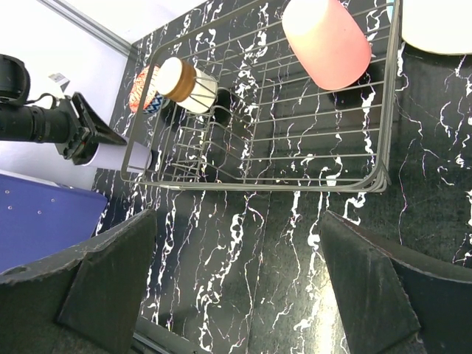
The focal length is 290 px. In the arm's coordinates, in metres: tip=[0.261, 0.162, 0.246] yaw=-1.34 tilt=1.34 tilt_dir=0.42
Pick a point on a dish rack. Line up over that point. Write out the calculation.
Dish rack: pixel (274, 133)
Where the gripper would land: (370, 261)
Offset right in the picture ≈ -0.104 m
Offset up in the picture ≈ 0.200 m
Picture right, in the arm's axes = (cos(yaw), sin(yaw)) = (cos(-1.34), sin(-1.34)) = (0.229, -0.973)
Picture up, in the arm's axes = (-sin(yaw), cos(yaw)) = (0.973, 0.229)
Move = offset right · picture right + offset up · picture up = -0.104 · (0.229, -0.973) + 0.200 · (0.973, 0.229) = (0.171, 0.147) m
New position = tip + move = (0.261, 0.162) + (0.171, 0.147) = (0.432, 0.309) m
Length of the move = √(0.171² + 0.147²) = 0.225 m
Lined up to begin with (within 0.02 m)? 0.225 ≥ 0.02, so no
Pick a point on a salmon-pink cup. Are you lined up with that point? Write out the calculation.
Salmon-pink cup: pixel (328, 43)
Where the gripper would land: (370, 261)
Offset right in the picture ≈ 0.026 m, after correcting for the viewing angle (in raw pixels, the point is left of the landing spot)
Offset up in the picture ≈ 0.212 m
Picture right, in the arm's axes = (cos(yaw), sin(yaw)) = (cos(-1.34), sin(-1.34)) = (0.229, -0.973)
Picture up, in the arm's axes = (-sin(yaw), cos(yaw)) = (0.973, 0.229)
Move = offset right · picture right + offset up · picture up = 0.026 · (0.229, -0.973) + 0.212 · (0.973, 0.229) = (0.212, 0.023) m
New position = tip + move = (0.261, 0.162) + (0.212, 0.023) = (0.473, 0.185) m
Length of the move = √(0.212² + 0.023²) = 0.213 m
Lined up (within 0.02 m)? 0.213 ≥ 0.02, so no
